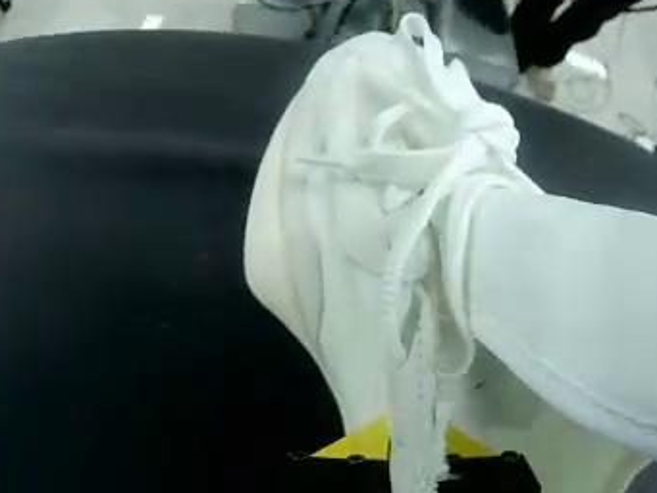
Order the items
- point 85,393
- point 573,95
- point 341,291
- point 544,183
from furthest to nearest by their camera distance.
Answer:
point 573,95
point 544,183
point 85,393
point 341,291

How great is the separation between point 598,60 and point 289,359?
2.02 m

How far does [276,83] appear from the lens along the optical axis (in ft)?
0.94

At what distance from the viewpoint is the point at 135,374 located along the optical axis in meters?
0.21

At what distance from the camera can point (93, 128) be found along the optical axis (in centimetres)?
26.2

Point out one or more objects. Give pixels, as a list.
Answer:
- shoe (565, 289)

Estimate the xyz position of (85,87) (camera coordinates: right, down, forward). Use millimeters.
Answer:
(-206, -128, 274)

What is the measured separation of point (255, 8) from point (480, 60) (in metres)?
0.58

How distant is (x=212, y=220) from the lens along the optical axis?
24.7cm

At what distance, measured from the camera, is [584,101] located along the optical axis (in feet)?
4.47

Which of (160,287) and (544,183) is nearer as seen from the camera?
(160,287)

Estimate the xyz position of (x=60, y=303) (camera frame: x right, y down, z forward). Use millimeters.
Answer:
(-176, 33, 220)

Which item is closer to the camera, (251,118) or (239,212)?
(239,212)

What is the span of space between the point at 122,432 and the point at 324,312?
166 mm

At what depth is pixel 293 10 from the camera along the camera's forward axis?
2.885 feet

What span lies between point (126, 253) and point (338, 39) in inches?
40.53

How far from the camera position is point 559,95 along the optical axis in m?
1.34

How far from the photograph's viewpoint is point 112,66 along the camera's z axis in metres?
0.28
